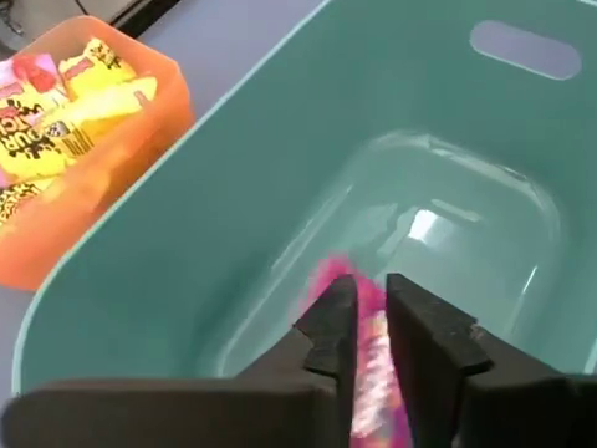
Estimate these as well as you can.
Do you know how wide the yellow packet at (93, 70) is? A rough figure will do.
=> 4 centimeters
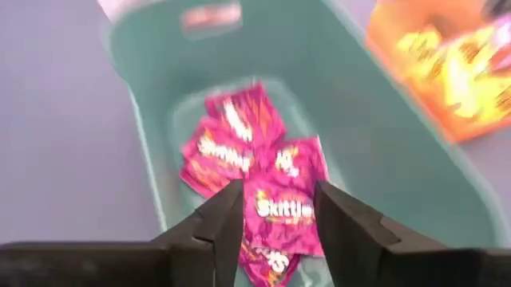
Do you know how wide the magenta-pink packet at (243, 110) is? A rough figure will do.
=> 6 centimeters
